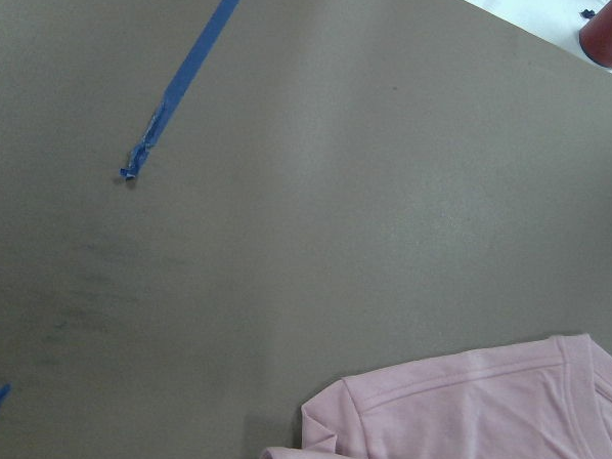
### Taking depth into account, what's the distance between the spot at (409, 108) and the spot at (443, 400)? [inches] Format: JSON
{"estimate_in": 7.2}

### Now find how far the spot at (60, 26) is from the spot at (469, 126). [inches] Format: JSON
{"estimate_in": 10.2}

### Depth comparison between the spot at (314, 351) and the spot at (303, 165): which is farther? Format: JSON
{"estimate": "spot at (303, 165)"}

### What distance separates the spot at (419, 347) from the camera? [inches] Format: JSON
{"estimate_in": 9.9}

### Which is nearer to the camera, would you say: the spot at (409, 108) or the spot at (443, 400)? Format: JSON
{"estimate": "spot at (443, 400)"}

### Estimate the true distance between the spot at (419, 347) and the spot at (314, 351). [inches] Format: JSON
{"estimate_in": 2.3}

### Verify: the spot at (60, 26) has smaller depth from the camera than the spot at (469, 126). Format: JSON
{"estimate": true}

